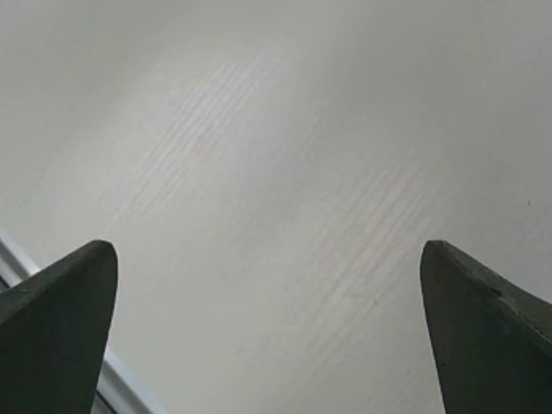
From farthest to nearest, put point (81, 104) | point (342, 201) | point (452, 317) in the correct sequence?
1. point (81, 104)
2. point (342, 201)
3. point (452, 317)

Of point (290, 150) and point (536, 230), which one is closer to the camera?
point (536, 230)

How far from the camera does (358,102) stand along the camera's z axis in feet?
1.09

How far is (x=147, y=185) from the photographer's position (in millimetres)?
375

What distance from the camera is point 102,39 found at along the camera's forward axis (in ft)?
1.29

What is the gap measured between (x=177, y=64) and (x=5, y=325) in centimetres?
29.9

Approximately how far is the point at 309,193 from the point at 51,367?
0.792 feet

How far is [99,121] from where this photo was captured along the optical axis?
390 millimetres

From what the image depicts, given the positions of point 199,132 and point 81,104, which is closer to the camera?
point 199,132

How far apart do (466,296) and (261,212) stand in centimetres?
23.8

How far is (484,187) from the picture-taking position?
30.7 cm

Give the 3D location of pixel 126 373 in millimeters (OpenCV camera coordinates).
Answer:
(-88, 98, 374)

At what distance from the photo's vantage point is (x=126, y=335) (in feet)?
1.23

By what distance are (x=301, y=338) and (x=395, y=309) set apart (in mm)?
53

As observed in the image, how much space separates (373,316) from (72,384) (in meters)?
0.23

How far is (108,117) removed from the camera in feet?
1.27

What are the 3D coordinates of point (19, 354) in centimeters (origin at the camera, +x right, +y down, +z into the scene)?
(-3.8, 2.2, 9.3)

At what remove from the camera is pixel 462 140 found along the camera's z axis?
12.28 inches

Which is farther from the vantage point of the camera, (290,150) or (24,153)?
(24,153)

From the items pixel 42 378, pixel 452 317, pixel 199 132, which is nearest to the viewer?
pixel 42 378

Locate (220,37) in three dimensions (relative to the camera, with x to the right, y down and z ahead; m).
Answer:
(-0.033, -0.100, 0.363)

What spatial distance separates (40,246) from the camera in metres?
0.40

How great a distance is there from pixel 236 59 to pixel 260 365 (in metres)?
0.17
